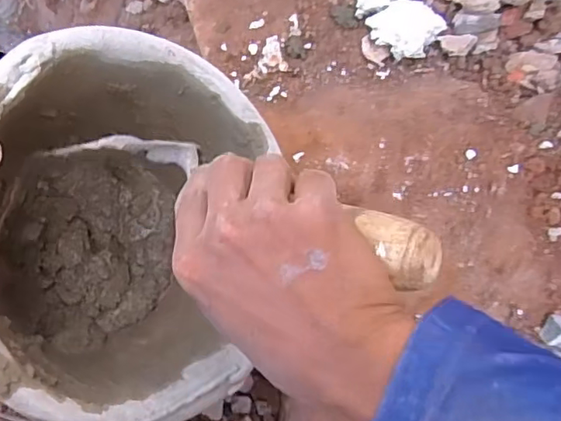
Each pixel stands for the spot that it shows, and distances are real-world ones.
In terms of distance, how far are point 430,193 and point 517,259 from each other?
0.08 m

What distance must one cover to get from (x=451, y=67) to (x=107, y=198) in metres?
0.36

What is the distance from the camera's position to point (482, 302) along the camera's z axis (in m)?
0.52

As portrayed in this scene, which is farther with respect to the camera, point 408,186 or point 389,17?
point 389,17

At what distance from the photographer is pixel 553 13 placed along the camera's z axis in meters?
0.57

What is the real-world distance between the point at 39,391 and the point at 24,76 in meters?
0.19

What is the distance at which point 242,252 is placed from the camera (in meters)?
0.25

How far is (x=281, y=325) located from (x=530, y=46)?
1.484 feet

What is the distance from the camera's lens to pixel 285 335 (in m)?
0.25

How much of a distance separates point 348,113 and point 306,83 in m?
0.08

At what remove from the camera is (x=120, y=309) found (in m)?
0.45

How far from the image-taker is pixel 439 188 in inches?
20.56

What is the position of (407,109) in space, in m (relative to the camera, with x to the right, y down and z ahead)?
(0.112, -0.096, 0.558)

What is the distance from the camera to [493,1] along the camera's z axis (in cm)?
56.5

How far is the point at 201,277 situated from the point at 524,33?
0.46 meters

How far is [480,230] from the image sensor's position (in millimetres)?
520

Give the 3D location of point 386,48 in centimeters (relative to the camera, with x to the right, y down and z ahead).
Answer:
(10.1, -16.7, 59.7)

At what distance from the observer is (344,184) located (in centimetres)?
51.9

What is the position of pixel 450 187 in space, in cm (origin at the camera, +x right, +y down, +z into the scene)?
(13.7, -2.2, 52.4)
